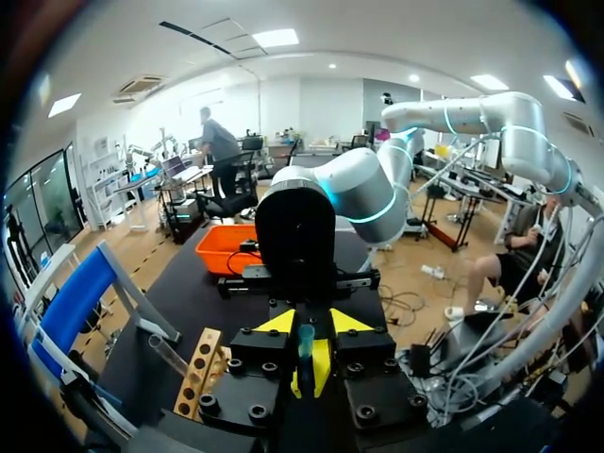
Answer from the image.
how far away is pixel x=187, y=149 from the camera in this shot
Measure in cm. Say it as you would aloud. Four hundred seventy-three centimetres.
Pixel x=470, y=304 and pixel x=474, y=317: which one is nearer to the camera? Pixel x=474, y=317.
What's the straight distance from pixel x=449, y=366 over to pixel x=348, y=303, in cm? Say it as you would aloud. Eighty-four centimetres.
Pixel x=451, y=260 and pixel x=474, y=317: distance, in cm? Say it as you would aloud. One hundred twenty-eight centimetres.
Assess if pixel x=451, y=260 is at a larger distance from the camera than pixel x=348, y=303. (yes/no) Yes.
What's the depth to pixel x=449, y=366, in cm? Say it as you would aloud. Sixty-nine centimetres.
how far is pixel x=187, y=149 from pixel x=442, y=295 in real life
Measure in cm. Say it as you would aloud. Six hundred sixty-two centimetres.
